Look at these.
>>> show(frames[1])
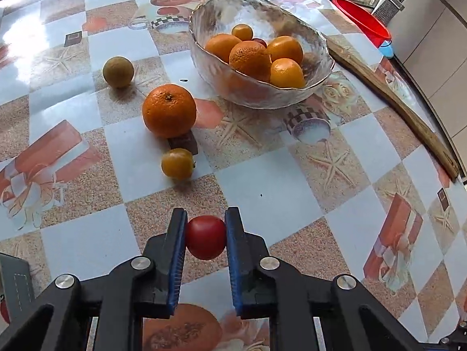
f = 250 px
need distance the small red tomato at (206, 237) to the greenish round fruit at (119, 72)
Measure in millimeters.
147 mm.

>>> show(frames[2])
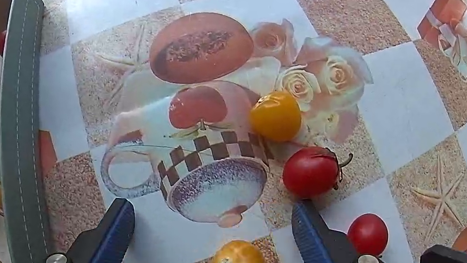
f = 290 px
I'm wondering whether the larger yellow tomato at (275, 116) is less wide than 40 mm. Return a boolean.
True

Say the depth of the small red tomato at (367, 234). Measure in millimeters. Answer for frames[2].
104 mm.

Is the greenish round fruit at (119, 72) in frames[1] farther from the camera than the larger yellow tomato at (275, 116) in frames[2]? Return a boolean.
True

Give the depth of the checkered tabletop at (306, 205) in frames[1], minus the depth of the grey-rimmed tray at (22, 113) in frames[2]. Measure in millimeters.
61 mm.

